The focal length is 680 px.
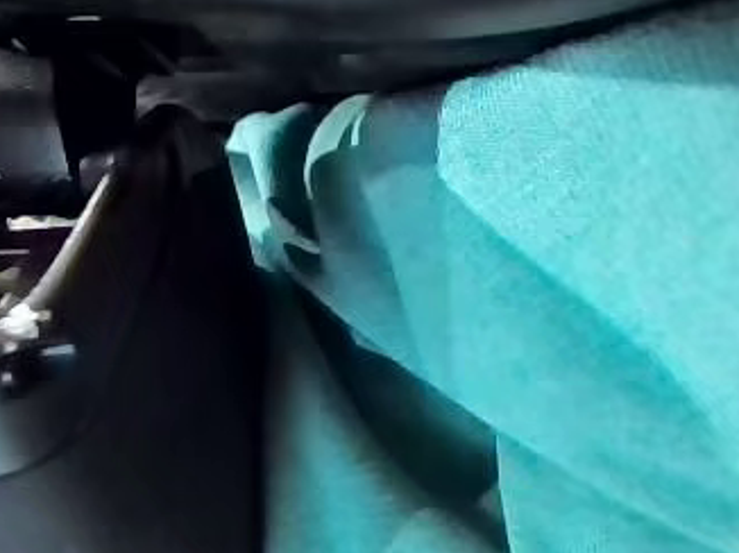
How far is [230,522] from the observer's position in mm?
77

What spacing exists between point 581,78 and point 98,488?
2.09 inches

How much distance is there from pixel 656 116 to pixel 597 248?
0.012 meters

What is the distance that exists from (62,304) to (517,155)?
0.039 m

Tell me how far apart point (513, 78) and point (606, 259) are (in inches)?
0.68

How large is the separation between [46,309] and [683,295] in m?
0.051

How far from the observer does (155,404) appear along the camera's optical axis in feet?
0.209

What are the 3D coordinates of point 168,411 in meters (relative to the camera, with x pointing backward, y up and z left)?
(-0.066, -0.013, 0.019)

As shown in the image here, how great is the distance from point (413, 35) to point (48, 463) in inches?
1.79

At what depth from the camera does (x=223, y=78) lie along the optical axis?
0.224 feet

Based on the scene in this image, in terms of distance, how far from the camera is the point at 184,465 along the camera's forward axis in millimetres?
69

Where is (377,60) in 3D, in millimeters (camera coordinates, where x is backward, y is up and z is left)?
(-58, 19, -1)

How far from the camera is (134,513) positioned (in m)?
0.063

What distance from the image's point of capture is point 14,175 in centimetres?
6.0

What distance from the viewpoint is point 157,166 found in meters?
0.064

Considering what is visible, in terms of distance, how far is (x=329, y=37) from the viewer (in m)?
0.054

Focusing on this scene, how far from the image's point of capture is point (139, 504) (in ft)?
0.209

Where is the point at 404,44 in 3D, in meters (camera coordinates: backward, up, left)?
(-0.054, 0.019, -0.003)
